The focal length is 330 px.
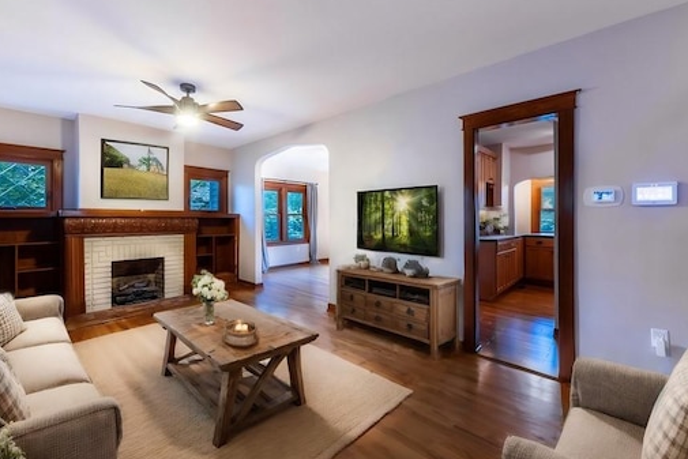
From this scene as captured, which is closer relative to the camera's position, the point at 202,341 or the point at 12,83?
the point at 202,341

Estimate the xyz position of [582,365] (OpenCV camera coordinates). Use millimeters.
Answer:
(1094, 625, 1650)

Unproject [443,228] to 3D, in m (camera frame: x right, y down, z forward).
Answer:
(1.01, -0.02, 3.49)

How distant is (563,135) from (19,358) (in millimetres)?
4095

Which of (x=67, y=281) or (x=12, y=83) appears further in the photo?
(x=67, y=281)

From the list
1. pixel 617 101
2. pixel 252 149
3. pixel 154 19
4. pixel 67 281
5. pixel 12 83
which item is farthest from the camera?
pixel 252 149

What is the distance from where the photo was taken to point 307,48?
8.46 feet

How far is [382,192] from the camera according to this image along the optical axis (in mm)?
3876

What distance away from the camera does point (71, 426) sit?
1214mm

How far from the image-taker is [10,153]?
3.93 metres

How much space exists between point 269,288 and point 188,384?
366 centimetres

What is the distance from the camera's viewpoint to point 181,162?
17.0 ft

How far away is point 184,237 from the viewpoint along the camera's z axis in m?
5.05

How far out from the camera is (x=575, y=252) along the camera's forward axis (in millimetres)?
2721

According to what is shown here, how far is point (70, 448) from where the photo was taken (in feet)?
3.96

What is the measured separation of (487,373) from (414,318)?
724 millimetres

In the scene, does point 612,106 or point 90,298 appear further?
point 90,298

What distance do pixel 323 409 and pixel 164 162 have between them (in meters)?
4.43

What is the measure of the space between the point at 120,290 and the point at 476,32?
5.27 meters

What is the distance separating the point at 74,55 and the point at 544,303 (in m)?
6.27

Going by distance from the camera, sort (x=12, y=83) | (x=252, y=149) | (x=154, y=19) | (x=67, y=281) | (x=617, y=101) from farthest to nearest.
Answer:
(x=252, y=149), (x=67, y=281), (x=12, y=83), (x=617, y=101), (x=154, y=19)

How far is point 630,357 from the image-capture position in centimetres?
256

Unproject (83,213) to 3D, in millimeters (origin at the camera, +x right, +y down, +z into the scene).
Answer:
(-3307, -212, 3941)
